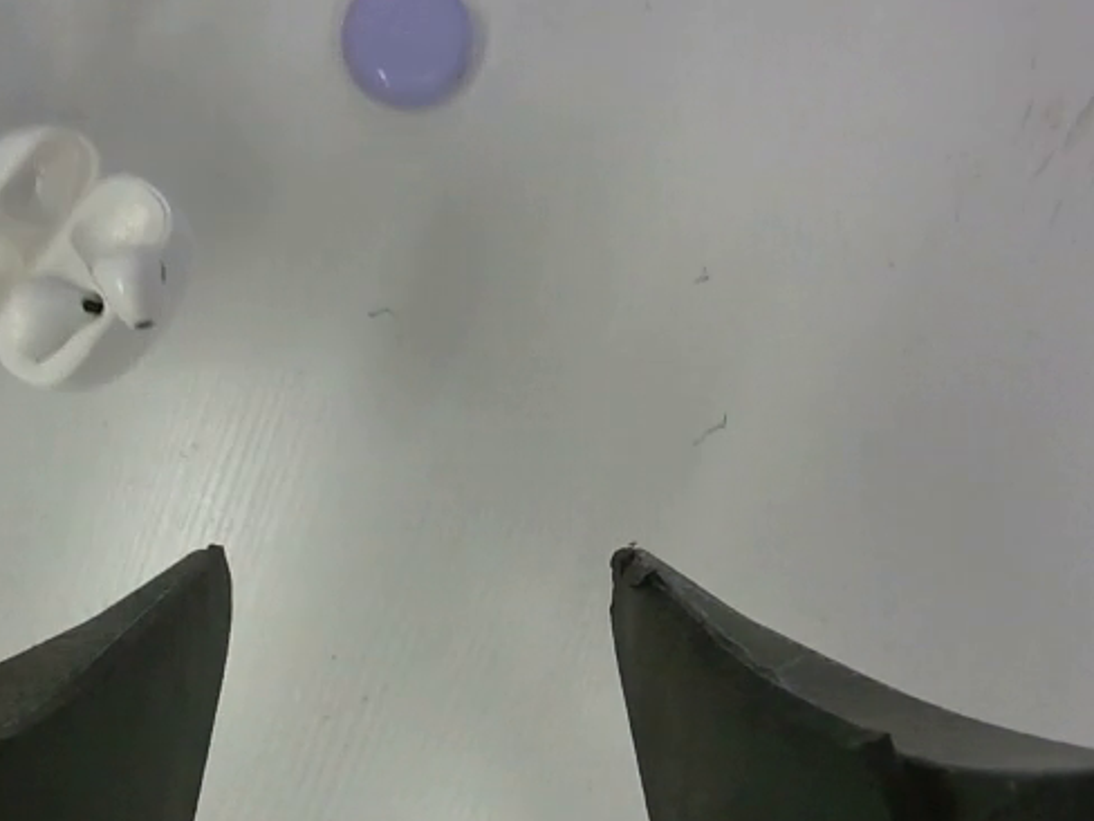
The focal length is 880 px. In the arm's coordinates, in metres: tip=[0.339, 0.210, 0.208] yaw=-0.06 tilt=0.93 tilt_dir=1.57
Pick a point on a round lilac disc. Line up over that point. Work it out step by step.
Round lilac disc: pixel (409, 32)
Spot straight below the gripper: (459, 530)
Error right in the image ≈ -0.017 m
Error up in the image ≈ 0.184 m
Image right, in the arm's axes = (cos(yaw), sin(yaw)) = (cos(-0.06), sin(-0.06)) = (0.998, -0.060)
Image up, in the arm's axes = (-sin(yaw), cos(yaw)) = (0.060, 0.998)
Move = error right * image right + error up * image up = -0.017 * (0.998, -0.060) + 0.184 * (0.060, 0.998) = (-0.006, 0.185) m
Goal = tip + move = (0.339, 0.210) + (-0.006, 0.185) = (0.333, 0.395) m
Length of the move = sqrt((-0.006)^2 + 0.185^2) = 0.185 m
Lined up to begin with (within 0.02 m)? 0.185 >= 0.02, so no
